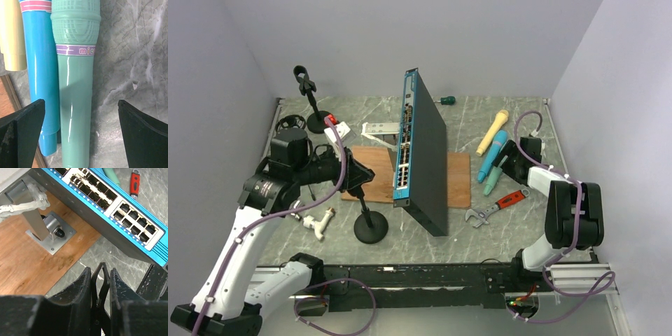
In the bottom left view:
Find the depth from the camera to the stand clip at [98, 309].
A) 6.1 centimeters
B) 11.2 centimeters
B
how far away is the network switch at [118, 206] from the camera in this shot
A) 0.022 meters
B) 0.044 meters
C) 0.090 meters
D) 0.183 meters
D
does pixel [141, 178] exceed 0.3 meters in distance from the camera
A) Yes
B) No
A
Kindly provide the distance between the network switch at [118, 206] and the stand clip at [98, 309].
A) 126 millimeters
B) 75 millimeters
A
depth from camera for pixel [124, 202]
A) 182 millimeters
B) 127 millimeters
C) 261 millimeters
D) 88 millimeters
A
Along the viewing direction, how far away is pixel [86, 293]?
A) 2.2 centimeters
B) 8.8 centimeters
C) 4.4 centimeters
B
